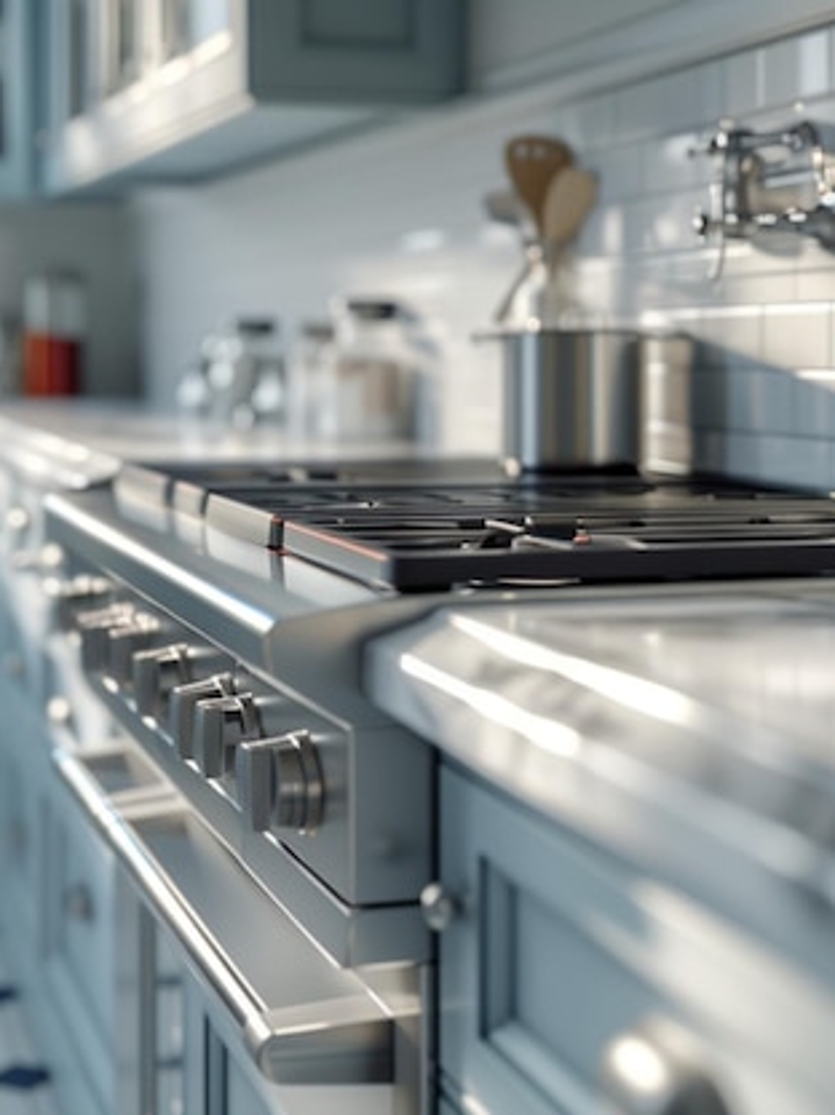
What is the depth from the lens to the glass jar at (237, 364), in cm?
391.2
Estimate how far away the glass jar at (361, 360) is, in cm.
335.2
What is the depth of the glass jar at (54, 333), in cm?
544.1
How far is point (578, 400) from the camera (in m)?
2.33
